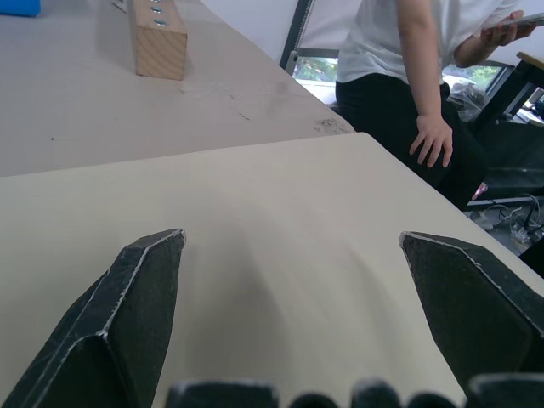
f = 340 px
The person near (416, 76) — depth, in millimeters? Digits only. 821
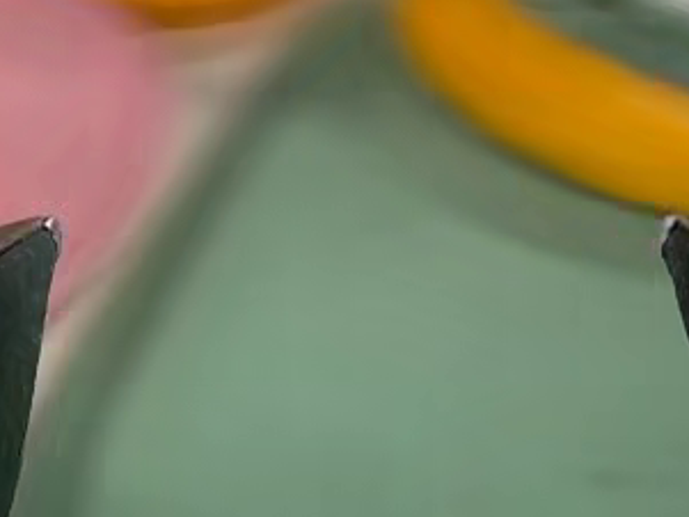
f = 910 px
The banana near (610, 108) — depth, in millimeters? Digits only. 265
